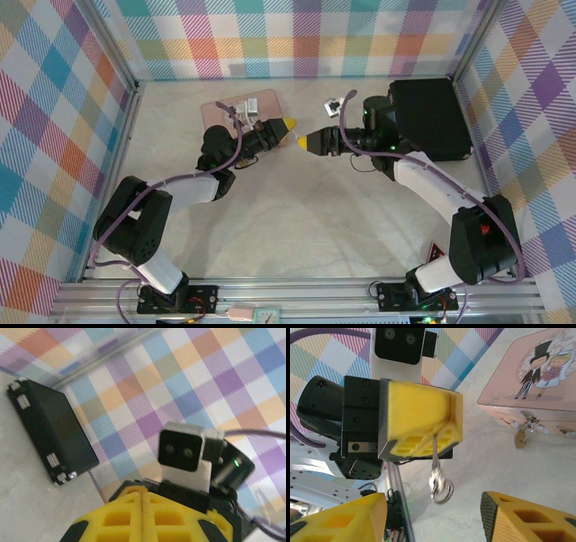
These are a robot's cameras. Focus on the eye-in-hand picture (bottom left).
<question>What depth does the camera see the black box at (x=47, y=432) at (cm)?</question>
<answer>44.2 cm</answer>
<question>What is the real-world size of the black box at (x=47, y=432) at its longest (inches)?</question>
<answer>11.2 in</answer>
